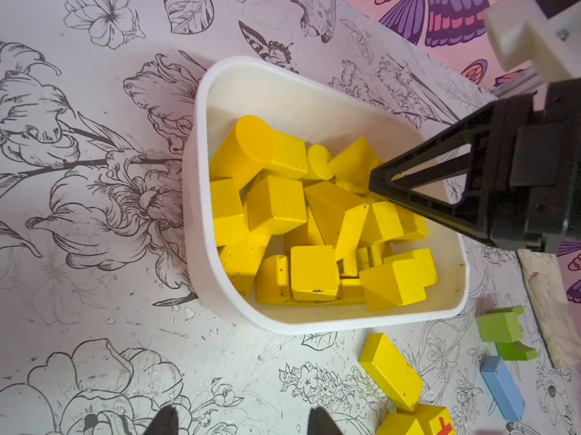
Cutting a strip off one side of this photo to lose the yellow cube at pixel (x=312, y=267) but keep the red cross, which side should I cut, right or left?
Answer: Left
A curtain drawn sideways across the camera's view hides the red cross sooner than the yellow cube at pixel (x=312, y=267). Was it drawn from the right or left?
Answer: Right
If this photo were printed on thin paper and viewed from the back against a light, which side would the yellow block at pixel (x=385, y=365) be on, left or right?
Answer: Left
